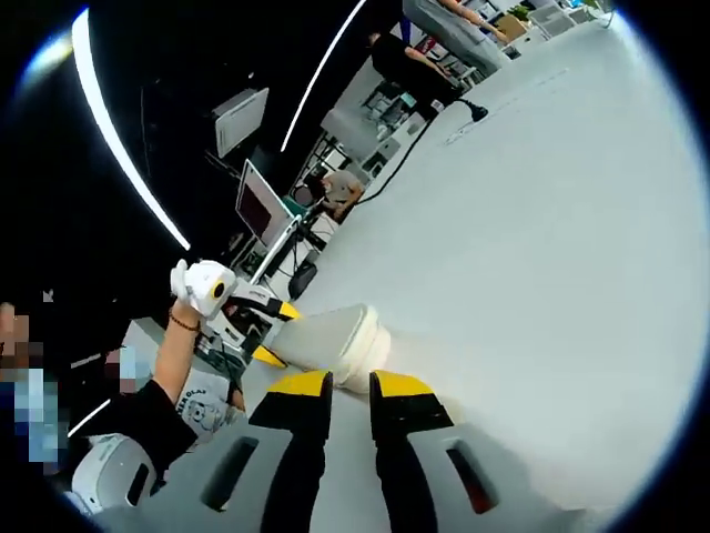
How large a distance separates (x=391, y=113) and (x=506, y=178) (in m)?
4.343

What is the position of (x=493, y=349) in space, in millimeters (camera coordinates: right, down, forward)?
(95, 56, 129)

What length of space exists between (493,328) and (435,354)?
0.171ft

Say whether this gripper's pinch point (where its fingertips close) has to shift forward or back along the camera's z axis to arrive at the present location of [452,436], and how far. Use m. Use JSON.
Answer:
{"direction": "back", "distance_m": 0.074}

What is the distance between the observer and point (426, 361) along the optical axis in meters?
0.173

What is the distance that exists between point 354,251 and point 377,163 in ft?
9.796

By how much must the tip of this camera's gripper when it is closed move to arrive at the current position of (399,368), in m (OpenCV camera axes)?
(0.031, 0.035, 0.064)

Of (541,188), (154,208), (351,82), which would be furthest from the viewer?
(351,82)

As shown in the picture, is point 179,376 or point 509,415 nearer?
point 509,415

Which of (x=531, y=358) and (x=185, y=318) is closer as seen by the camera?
(x=531, y=358)

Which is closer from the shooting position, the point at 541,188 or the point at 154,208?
the point at 541,188

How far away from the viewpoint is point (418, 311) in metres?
0.226

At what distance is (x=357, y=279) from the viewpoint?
424mm

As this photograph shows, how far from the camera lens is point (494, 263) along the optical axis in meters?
0.177

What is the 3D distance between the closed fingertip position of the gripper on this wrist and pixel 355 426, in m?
0.105

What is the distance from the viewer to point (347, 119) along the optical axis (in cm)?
436.3

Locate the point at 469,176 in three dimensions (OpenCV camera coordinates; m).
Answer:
(0.186, -0.142, 0.317)

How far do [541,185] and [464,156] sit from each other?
0.255 metres

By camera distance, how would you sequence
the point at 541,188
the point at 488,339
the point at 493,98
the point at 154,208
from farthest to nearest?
the point at 154,208, the point at 493,98, the point at 541,188, the point at 488,339

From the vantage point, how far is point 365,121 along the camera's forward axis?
14.126 feet

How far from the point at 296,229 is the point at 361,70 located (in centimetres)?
479.7

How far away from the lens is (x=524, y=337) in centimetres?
11.4

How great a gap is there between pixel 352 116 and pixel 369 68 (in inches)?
46.72

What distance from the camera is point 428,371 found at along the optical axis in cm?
16.4

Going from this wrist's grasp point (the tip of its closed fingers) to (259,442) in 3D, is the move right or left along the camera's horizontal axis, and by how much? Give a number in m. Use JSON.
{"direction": "left", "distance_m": 0.038}

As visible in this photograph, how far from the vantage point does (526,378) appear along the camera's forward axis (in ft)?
0.313

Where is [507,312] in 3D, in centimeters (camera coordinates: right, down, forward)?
(11.0, 3.3, 13.7)
